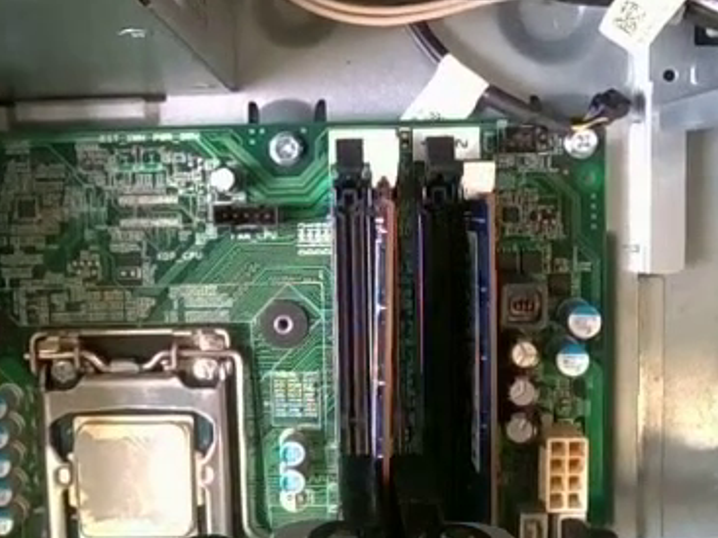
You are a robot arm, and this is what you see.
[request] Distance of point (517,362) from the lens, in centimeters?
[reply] 18.4 centimeters from the camera.
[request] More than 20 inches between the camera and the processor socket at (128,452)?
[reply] no
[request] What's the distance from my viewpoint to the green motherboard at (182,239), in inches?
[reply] 7.5 inches or so.
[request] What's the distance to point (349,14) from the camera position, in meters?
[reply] That's 0.181 meters.
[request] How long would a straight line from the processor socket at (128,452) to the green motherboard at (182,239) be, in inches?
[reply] Roughly 2.2 inches.
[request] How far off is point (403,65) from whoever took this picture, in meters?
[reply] It's 0.196 meters away.
